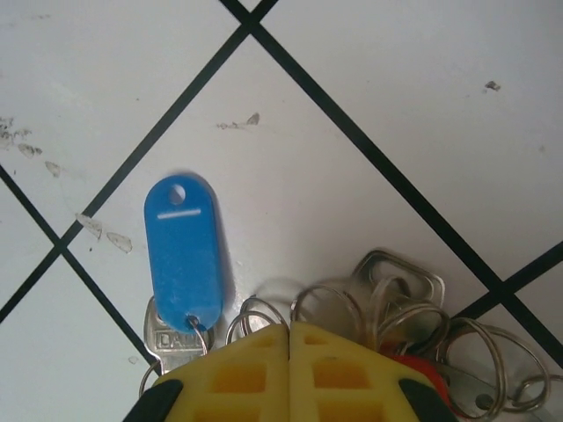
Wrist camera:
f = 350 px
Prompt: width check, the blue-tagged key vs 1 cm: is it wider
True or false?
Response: True

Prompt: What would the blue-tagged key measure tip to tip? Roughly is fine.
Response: 5 cm

